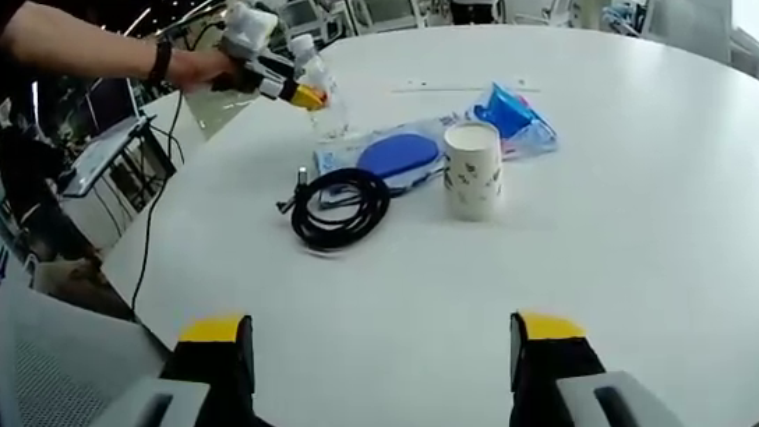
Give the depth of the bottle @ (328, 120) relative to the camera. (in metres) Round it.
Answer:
0.44 m.
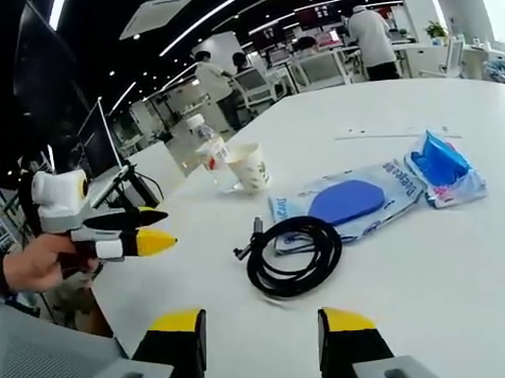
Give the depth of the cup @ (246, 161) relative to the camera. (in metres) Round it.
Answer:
0.38 m.
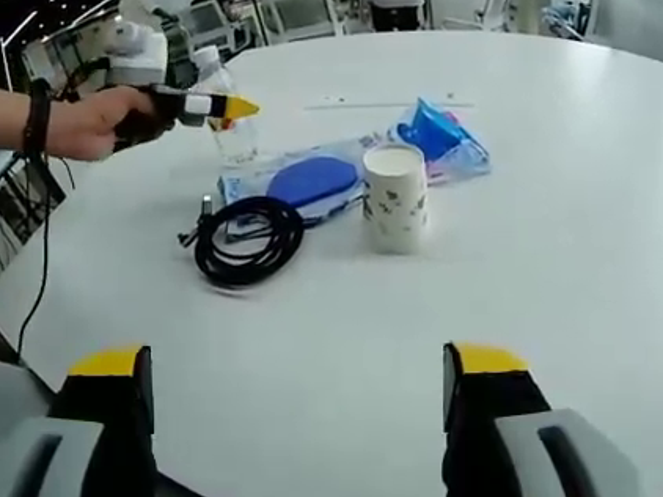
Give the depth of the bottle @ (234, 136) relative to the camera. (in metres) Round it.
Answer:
0.44 m.
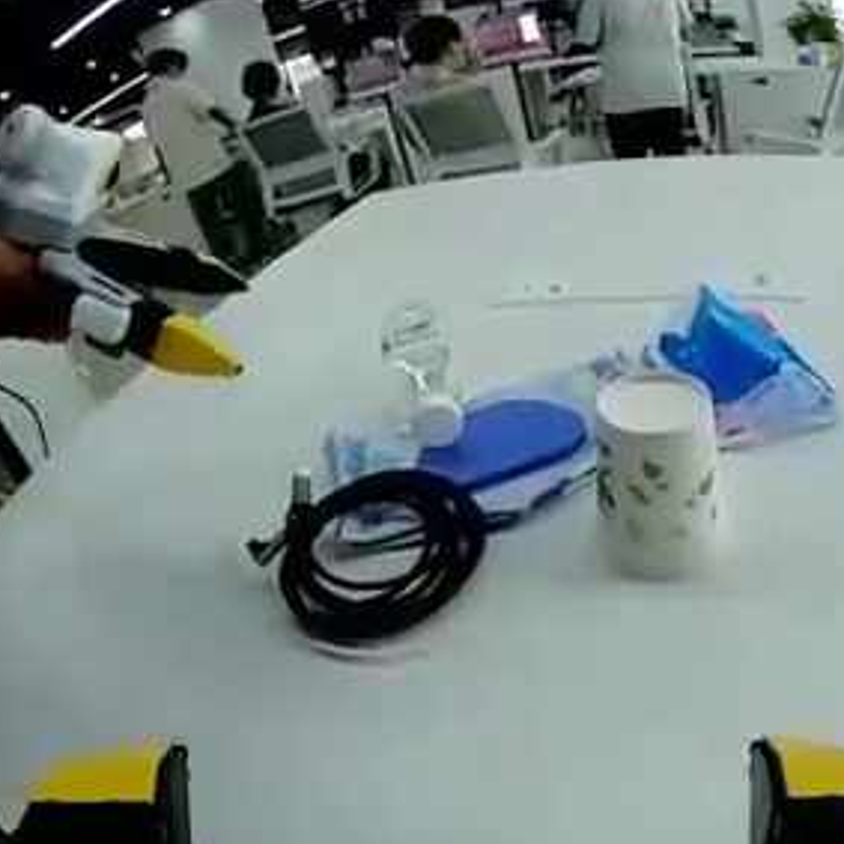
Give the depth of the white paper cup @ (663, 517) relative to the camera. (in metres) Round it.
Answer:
0.28 m.
